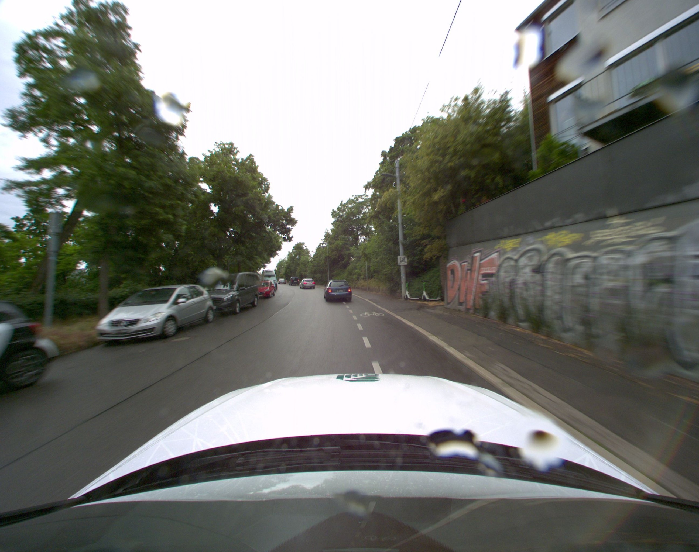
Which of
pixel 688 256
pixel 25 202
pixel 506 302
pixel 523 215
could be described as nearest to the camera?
pixel 688 256

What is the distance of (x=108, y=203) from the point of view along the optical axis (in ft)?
31.2

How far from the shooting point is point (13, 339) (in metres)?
4.16

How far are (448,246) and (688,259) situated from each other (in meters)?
8.00

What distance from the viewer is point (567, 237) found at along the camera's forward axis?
17.5ft

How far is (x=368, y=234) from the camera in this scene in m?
40.7

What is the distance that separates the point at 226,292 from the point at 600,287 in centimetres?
1326

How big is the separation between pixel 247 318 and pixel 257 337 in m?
4.33

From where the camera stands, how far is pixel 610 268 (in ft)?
14.5

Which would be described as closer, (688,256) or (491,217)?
(688,256)

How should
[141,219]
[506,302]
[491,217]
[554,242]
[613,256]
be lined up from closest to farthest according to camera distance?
1. [613,256]
2. [554,242]
3. [506,302]
4. [491,217]
5. [141,219]

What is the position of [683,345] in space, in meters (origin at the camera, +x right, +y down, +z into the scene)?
(4.26, 0.90, 3.38)

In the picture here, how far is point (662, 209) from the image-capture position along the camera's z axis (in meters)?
3.72

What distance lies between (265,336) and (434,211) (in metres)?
8.77

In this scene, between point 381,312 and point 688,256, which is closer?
point 688,256

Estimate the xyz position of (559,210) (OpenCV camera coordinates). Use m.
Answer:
(4.33, -1.34, 5.51)

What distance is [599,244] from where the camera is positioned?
15.2 ft

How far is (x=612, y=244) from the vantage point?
4.42m

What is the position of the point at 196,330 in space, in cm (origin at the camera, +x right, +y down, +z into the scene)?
(-526, 184, 872)

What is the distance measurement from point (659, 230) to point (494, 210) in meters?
4.34

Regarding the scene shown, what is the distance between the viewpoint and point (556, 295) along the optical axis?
549cm

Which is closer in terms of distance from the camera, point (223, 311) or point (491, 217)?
point (491, 217)

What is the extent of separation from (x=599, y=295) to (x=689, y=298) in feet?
4.05
